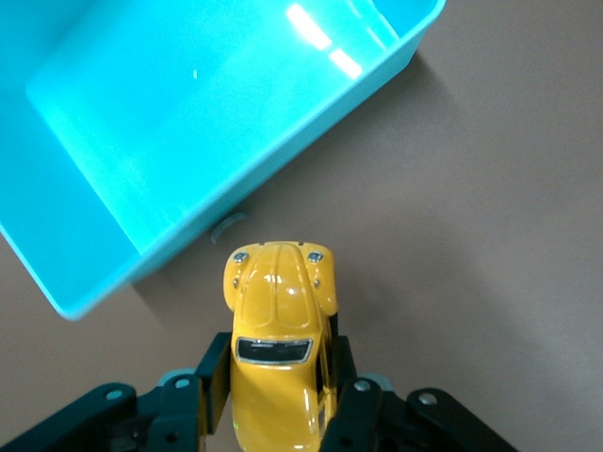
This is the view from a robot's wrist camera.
When the yellow beetle car @ (279, 353) and the turquoise bin @ (170, 123) are compared by distance to the camera, the closer is the yellow beetle car.
When the spot at (228, 359) and the desk @ (490, 208) are compared by distance to the camera, the closer is the spot at (228, 359).
When the spot at (541, 181) and the spot at (112, 186) are compared by distance to the camera, the closer is the spot at (541, 181).
Measured from the camera, the spot at (272, 181) is 0.321 metres away.
From the yellow beetle car @ (279, 353) to the turquoise bin @ (170, 123) it is 0.271 metres.
Looking through the camera, the spot at (523, 408) is about 0.303 metres away.
